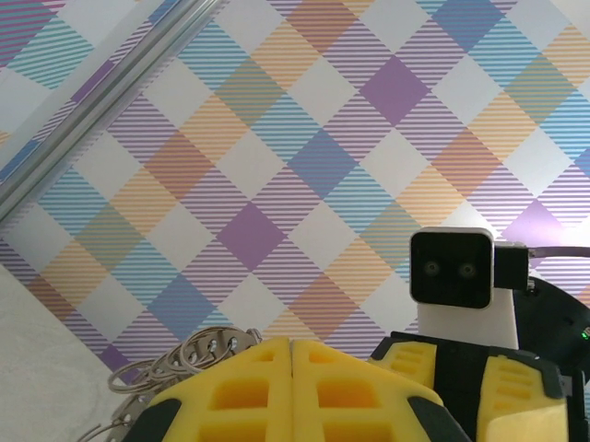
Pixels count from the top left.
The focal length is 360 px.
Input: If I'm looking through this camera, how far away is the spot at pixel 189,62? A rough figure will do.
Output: Maybe 24 in.
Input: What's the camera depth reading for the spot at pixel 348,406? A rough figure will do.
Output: 3 in.
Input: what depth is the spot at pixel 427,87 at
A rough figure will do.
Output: That's 24 in.
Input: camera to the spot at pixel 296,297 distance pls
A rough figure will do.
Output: It's 25 in away.
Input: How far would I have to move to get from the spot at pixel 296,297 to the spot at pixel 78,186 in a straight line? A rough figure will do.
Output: Straight line: 17 in.
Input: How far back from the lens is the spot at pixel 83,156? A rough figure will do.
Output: Around 25 in.
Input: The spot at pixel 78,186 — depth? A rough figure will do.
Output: Somewhere near 25 in.
